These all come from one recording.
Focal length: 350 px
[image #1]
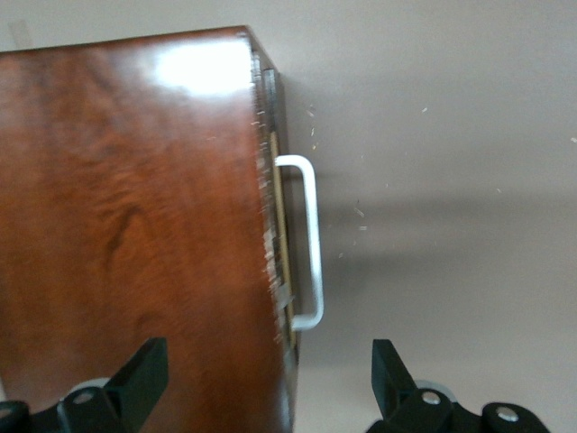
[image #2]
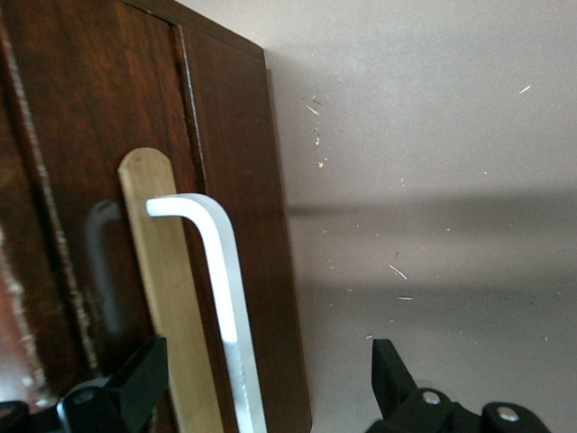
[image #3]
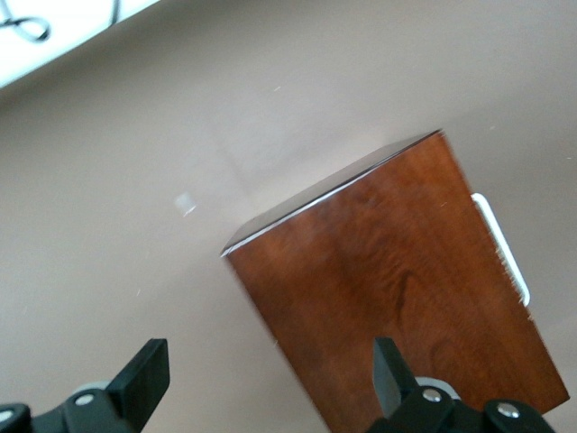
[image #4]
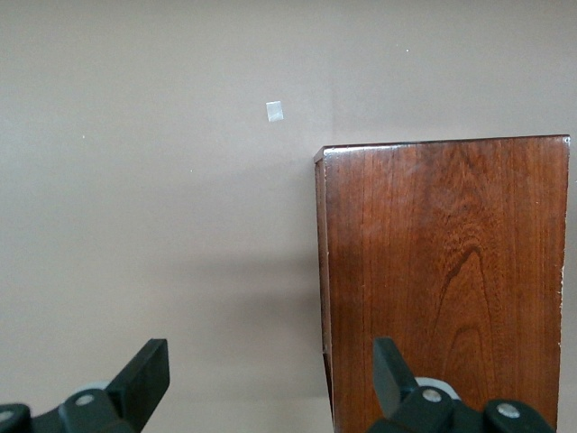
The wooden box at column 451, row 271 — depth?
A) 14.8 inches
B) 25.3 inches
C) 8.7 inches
A) 14.8 inches
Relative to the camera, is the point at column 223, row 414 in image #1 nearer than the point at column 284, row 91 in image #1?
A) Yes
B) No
A) Yes
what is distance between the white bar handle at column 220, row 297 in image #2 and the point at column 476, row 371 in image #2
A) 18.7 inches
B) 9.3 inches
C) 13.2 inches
B) 9.3 inches
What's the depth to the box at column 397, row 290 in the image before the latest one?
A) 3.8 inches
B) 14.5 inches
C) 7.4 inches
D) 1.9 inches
B) 14.5 inches
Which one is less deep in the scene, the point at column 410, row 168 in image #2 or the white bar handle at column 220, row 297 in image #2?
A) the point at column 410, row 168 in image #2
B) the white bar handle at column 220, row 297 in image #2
B) the white bar handle at column 220, row 297 in image #2
